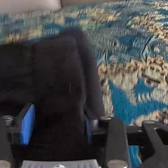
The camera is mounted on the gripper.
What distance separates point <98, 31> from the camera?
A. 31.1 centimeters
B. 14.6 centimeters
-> A.
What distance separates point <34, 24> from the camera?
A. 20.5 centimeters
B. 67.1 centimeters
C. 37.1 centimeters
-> C.
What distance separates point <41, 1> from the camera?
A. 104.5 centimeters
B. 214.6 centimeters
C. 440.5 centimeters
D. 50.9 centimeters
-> D.
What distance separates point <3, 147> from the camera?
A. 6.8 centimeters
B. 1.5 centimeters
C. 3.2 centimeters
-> A.
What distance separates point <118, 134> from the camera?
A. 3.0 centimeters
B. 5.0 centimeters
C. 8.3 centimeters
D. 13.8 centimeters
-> C.
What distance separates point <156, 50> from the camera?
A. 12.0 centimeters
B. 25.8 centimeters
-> B.
